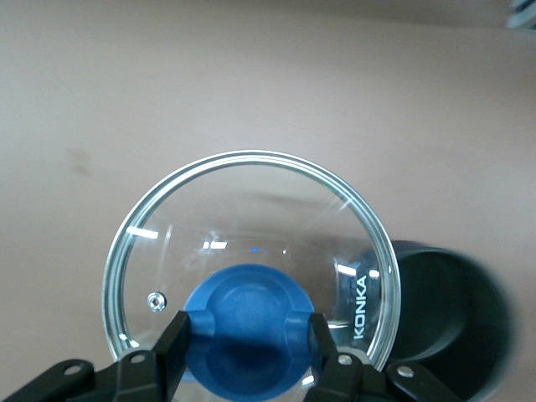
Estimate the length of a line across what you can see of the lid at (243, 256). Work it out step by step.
True size ≈ 16.9 cm
Edge pixels: (110, 251), (395, 263)
Size in pixels = sqrt((395 - 110)^2 + (263 - 251)^2) = 285 px
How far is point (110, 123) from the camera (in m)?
0.401
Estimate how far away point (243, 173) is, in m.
0.377
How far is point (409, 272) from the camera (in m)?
0.379
